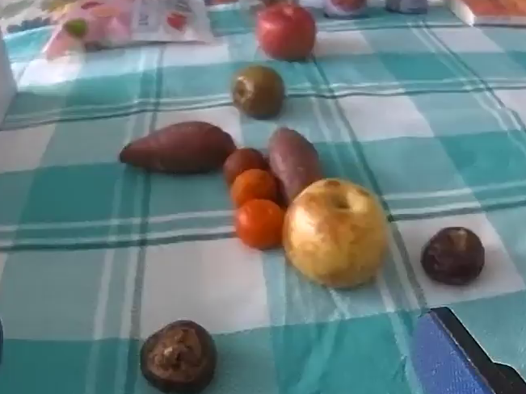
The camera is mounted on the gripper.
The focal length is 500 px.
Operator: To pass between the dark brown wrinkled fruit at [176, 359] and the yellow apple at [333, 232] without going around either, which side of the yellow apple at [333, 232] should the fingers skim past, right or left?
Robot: left
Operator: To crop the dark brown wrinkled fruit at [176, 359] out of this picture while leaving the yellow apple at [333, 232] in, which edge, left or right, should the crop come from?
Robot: left
